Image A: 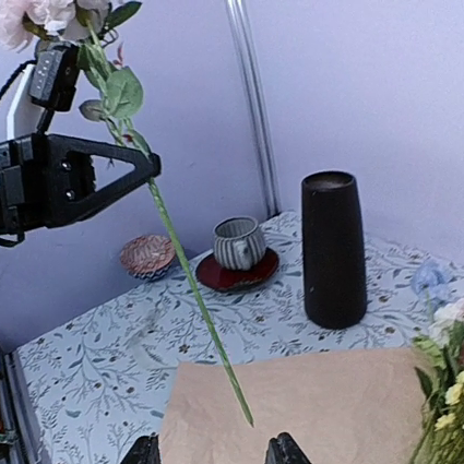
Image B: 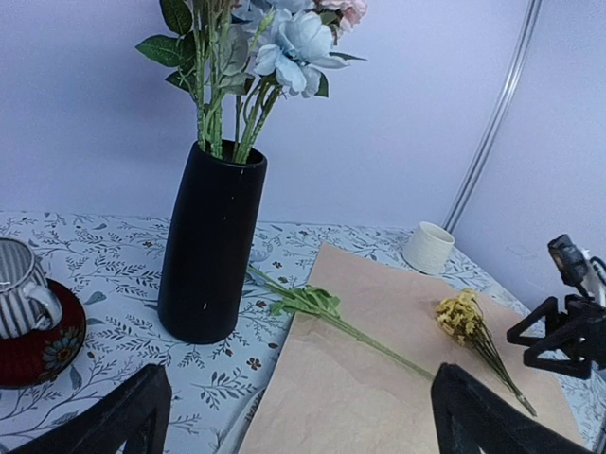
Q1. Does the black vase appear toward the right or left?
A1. Left.

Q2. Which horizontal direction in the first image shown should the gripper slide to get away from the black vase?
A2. Left.

